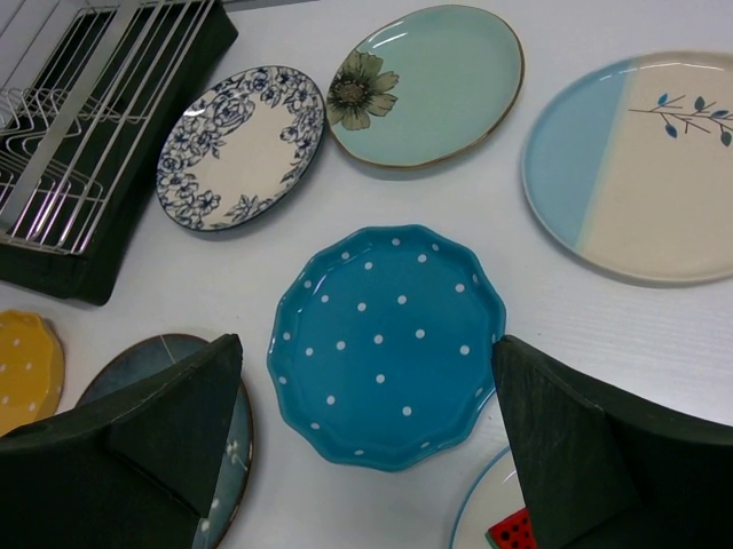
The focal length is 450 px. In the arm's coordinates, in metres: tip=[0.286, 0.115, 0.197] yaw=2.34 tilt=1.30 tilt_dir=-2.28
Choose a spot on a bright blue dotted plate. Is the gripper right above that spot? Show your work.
Bright blue dotted plate: pixel (391, 320)
Spot straight below the gripper: (464, 418)
Gap right in the picture ≈ -0.054 m
Gap up in the picture ≈ 0.083 m
Picture right, in the arm's axes = (cos(yaw), sin(yaw)) = (cos(2.34), sin(2.34)) = (-0.696, 0.718)
Picture up, in the arm's axes = (-sin(yaw), cos(yaw)) = (-0.718, -0.696)
Move = gap right × picture right + gap up × picture up = -0.054 × (-0.696, 0.718) + 0.083 × (-0.718, -0.696) = (-0.022, -0.097) m
New position = tip + move = (0.286, 0.115) + (-0.022, -0.097) = (0.264, 0.018) m
Distance to move = √((-0.022)² + (-0.097)²) = 0.099 m
Lined up (within 0.02 m)? 0.099 ≥ 0.02, so no
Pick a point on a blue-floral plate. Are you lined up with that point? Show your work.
Blue-floral plate: pixel (241, 148)
Spot straight below the gripper: (464, 418)
Gap right in the picture ≈ -0.223 m
Gap up in the picture ≈ 0.309 m
Picture right, in the arm's axes = (cos(yaw), sin(yaw)) = (cos(2.34), sin(2.34)) = (-0.696, 0.718)
Picture up, in the arm's axes = (-sin(yaw), cos(yaw)) = (-0.718, -0.696)
Move = gap right × picture right + gap up × picture up = -0.223 × (-0.696, 0.718) + 0.309 × (-0.718, -0.696) = (-0.067, -0.375) m
New position = tip + move = (0.286, 0.115) + (-0.067, -0.375) = (0.219, -0.260) m
Distance to move = √((-0.067)² + (-0.375)²) = 0.381 m
Lined up (within 0.02 m)? 0.381 ≥ 0.02, so no
